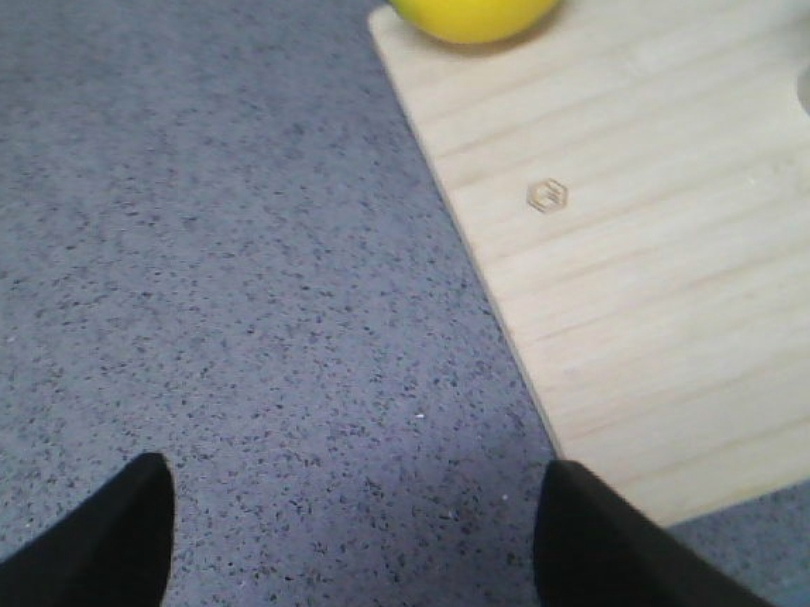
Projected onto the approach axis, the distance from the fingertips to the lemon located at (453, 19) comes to 24.3 cm.
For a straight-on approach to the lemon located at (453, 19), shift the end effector 4.6 cm to the right and 8.3 cm up.
